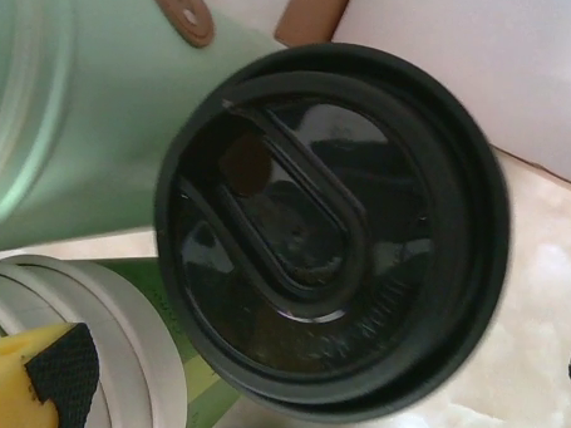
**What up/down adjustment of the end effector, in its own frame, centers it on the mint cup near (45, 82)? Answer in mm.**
up 42

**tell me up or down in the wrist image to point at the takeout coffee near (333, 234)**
up

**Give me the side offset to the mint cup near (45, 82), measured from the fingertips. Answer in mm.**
left 63

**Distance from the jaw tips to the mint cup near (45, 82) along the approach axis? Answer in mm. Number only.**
35

